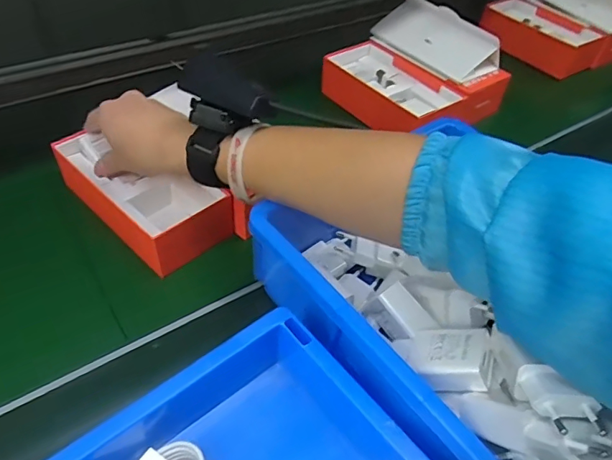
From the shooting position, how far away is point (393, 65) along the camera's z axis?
66.5 centimetres

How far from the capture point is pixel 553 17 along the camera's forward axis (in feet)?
2.662

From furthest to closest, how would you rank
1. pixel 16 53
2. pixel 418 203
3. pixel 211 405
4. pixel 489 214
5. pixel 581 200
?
1. pixel 16 53
2. pixel 211 405
3. pixel 418 203
4. pixel 489 214
5. pixel 581 200

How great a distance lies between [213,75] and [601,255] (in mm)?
272

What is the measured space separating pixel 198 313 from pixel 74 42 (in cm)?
110.3

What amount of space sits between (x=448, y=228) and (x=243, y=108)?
16.4cm

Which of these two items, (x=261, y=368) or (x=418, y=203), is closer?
(x=418, y=203)

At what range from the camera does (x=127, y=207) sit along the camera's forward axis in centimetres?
45.9

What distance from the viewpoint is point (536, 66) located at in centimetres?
78.0

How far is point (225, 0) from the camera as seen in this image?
122.0 centimetres

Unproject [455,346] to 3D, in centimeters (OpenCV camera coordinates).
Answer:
(9.4, 7.3, 30.2)

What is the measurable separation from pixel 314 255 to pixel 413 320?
120 mm

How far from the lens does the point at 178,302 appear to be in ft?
1.505

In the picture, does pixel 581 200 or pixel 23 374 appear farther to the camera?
pixel 23 374

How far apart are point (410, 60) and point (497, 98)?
0.426ft

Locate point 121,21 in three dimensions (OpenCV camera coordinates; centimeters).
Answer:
(-49.3, -55.5, 128.6)

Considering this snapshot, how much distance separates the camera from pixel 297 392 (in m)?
0.356

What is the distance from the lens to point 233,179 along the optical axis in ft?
1.173

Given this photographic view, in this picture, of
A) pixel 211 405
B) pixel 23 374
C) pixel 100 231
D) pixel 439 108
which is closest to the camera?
pixel 211 405

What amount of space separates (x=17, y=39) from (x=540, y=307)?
51.86 inches

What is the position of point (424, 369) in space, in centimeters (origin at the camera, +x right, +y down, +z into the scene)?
(7.5, 8.8, 30.2)

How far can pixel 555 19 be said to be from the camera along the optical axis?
0.808m

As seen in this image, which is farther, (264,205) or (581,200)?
(264,205)
